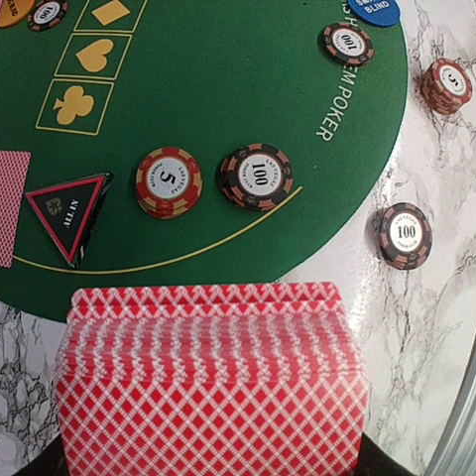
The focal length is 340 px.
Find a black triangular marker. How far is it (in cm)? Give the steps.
Position in the image: (67, 207)
Endpoints: (68, 182), (85, 248)
Span in pixels = sqrt((85 - 68)^2 + (248 - 182)^2) = 68 px
True span ≈ 4.5 cm
Depth = focal length * true span / span in pixels = 340 * 4.5 / 68 = 22.5 cm
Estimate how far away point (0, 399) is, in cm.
22.0
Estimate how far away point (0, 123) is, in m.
0.225
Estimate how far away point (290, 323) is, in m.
0.066
